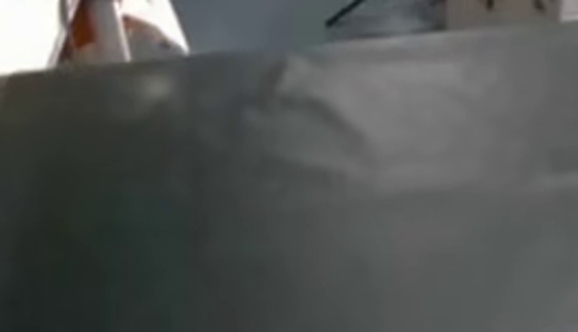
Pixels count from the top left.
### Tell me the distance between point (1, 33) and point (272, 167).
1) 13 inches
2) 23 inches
1

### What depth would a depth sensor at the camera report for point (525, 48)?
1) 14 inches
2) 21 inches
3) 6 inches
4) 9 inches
2

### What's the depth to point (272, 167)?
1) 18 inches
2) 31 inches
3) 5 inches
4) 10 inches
1

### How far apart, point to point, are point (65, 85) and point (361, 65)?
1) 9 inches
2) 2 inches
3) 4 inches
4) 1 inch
1

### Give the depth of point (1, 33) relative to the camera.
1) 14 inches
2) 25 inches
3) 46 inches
2

